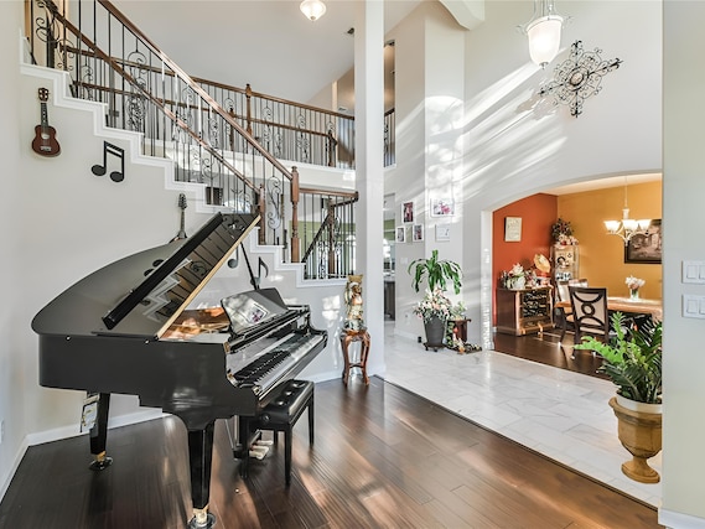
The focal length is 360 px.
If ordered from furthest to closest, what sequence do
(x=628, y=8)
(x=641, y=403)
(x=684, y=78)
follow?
(x=628, y=8), (x=641, y=403), (x=684, y=78)

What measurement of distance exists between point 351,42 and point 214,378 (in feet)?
22.9

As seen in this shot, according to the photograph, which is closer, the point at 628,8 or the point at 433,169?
the point at 628,8

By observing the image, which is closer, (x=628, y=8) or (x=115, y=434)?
(x=115, y=434)

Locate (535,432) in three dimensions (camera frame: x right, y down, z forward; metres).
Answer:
(1.43, 1.32, 2.86)

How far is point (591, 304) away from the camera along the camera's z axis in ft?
15.8

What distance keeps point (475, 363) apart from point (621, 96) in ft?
11.3

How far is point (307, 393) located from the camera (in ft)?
7.90

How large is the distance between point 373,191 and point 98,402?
3163mm

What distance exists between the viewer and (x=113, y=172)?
9.04 ft

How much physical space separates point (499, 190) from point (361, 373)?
326cm

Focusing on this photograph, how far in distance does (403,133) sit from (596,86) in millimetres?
2670

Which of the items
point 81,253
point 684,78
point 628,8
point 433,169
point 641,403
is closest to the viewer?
point 684,78

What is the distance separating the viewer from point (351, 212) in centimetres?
511

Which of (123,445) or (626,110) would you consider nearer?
(123,445)

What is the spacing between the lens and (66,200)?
8.57ft

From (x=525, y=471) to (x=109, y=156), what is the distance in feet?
12.3

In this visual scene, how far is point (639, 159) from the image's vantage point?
384 cm

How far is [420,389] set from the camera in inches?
147

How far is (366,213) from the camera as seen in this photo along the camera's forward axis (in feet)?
13.3

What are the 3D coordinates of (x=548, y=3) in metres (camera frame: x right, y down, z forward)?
(2.35, -3.16, 4.41)

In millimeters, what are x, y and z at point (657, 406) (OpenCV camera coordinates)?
(1825, 856, 2213)

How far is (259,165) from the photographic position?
5.67 meters
